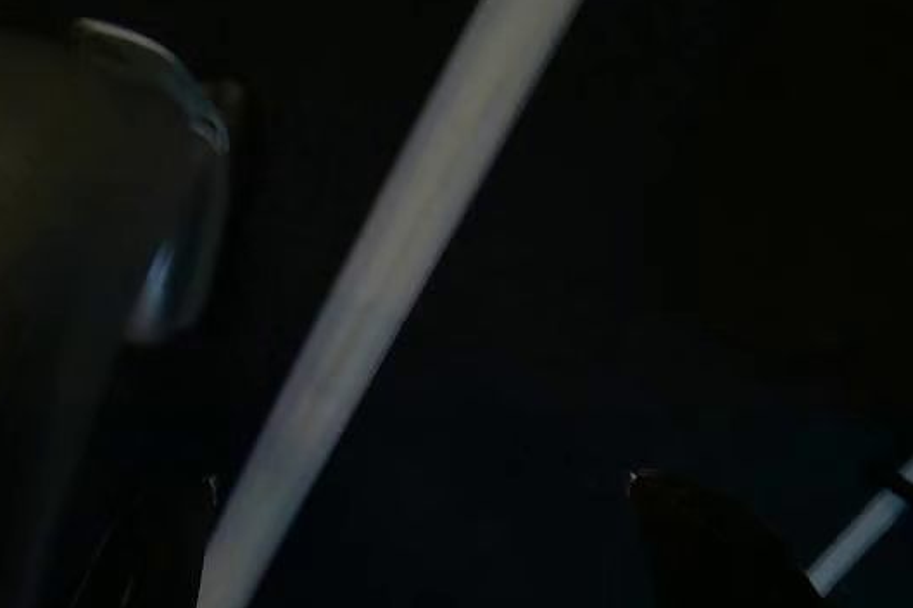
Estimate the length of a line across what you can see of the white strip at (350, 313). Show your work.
Actual span ≈ 6.1 cm
Endpoints: (327, 300), (394, 337)
Apparent span = √((394 - 327)² + (337 - 300)²) = 77 px
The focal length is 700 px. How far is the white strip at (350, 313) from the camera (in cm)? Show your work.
Depth = focal length · actual span / apparent span = 700 · 6.1 / 77 = 55.5 cm
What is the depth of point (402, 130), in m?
0.519
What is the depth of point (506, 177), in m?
0.537
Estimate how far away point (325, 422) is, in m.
0.590
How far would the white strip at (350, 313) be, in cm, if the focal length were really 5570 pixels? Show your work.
Depth = focal length · actual span / apparent span = 5570 · 6.1 / 77 = 441.3 cm
